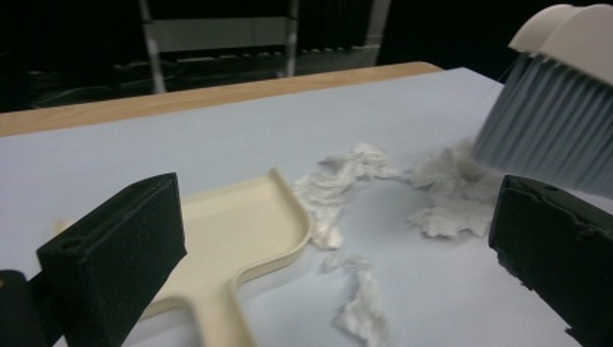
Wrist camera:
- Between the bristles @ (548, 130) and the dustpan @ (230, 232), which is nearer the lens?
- the bristles
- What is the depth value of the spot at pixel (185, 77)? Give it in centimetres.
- 194.8 cm
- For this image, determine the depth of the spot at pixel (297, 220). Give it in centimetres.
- 26.0 cm
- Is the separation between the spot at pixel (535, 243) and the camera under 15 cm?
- yes
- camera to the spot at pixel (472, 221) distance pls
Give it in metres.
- 0.288 m
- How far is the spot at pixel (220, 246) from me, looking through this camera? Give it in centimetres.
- 23.7 cm
